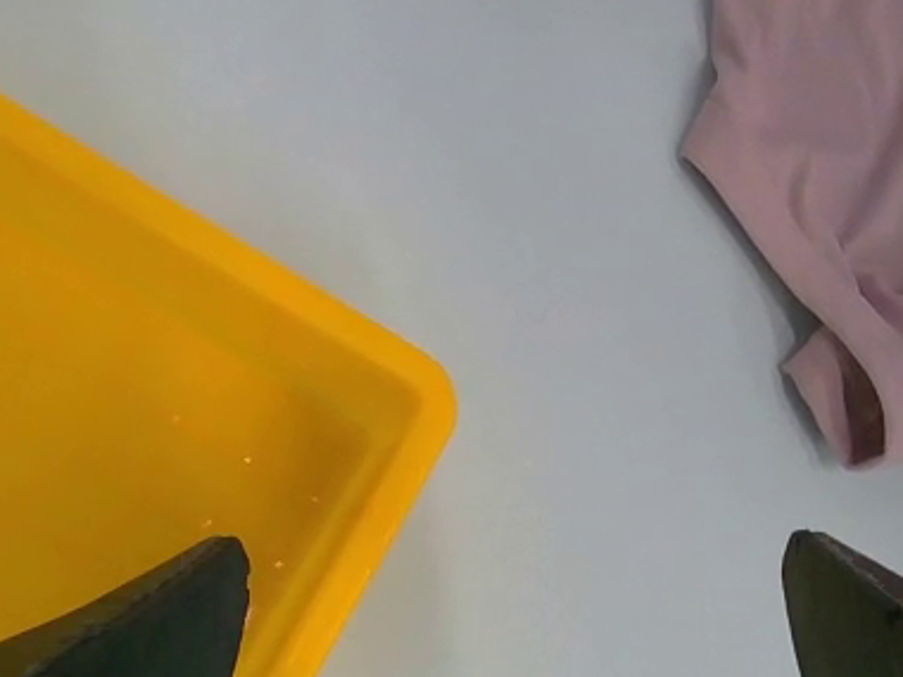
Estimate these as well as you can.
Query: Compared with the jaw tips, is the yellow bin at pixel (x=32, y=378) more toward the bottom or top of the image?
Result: top
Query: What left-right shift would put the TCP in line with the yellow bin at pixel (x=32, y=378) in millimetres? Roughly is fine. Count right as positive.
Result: -157
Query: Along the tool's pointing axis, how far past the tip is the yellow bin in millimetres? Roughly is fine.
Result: 125
